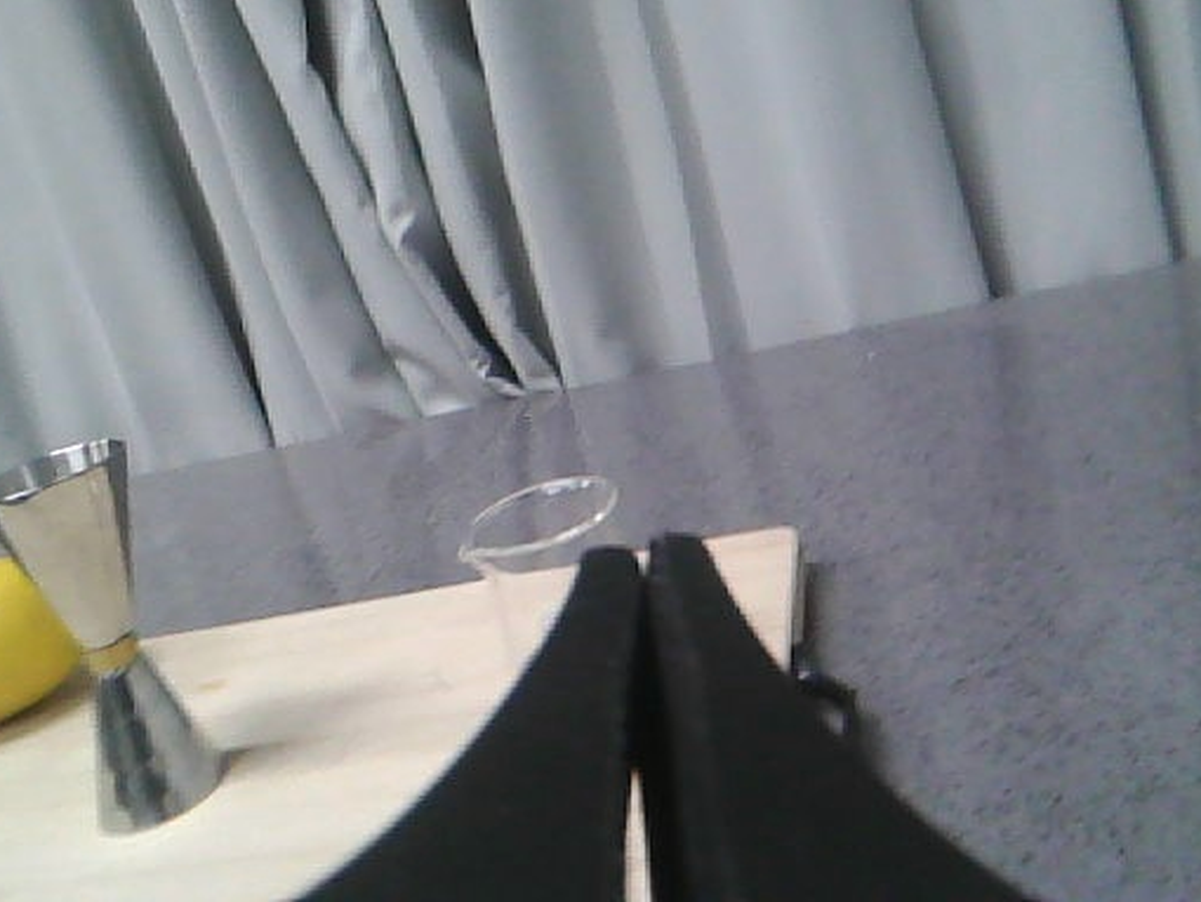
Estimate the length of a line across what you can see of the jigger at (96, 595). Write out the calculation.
Real size: about 12.0 cm
Edge pixels: (38, 457), (186, 809)
Apparent size = sqrt((186 - 38)^2 + (809 - 457)^2) = 382 px
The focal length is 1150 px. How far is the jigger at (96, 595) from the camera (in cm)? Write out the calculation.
Depth = focal length * real size / apparent size = 1150 * 12.0 / 382 = 36.1 cm
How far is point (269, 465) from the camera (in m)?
0.809
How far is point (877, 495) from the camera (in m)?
0.505
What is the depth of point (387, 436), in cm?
79.9
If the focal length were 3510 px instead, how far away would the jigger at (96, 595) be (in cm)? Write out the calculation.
Depth = focal length * real size / apparent size = 3510 * 12.0 / 382 = 110.3 cm
